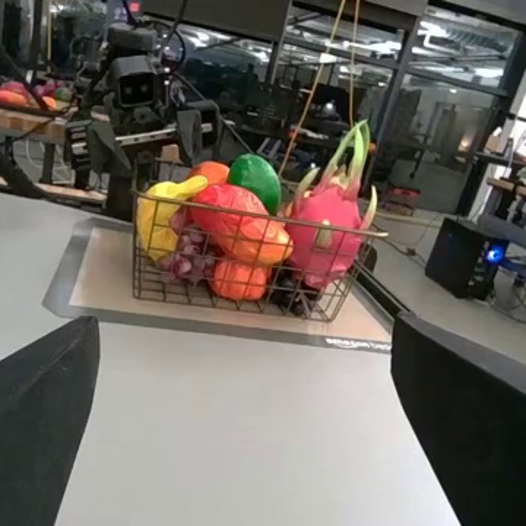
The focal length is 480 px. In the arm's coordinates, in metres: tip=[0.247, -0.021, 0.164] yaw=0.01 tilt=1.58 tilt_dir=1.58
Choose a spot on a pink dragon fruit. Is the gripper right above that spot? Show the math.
Pink dragon fruit: at (325, 253)
Going straight down, the gripper lands: below the image
Offset right in the image ≈ 0.131 m
Offset up in the image ≈ 0.375 m
Image right, in the arm's axes = (cos(yaw), sin(yaw)) = (cos(0.01), sin(0.01)) = (1.000, 0.010)
Image up, in the arm's axes = (-sin(yaw), cos(yaw)) = (-0.010, 1.000)
Move = offset right * image right + offset up * image up = 0.131 * (1.000, 0.010) + 0.375 * (-0.010, 1.000) = (0.127, 0.376) m
Goal = tip + move = (0.247, -0.021) + (0.127, 0.376) = (0.374, 0.355) m
Length of the move = sqrt(0.127^2 + 0.376^2) = 0.397 m
Lined up (within 0.02 m)? 0.397 >= 0.02, so no
